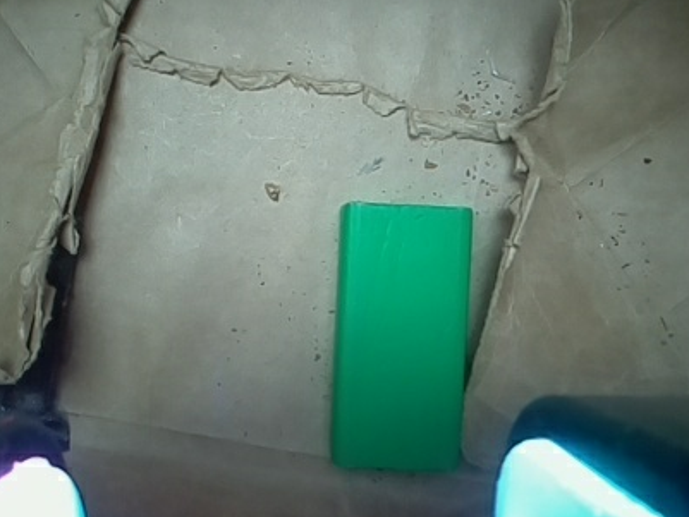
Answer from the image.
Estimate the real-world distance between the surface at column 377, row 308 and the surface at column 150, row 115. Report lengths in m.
0.07 meters
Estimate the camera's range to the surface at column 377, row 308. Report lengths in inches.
5 inches
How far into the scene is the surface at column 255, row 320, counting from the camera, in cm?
13 centimeters
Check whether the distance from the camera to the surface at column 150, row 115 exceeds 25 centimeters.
no
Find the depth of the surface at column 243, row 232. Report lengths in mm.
135 millimeters
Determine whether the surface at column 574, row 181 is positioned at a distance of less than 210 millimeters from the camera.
yes
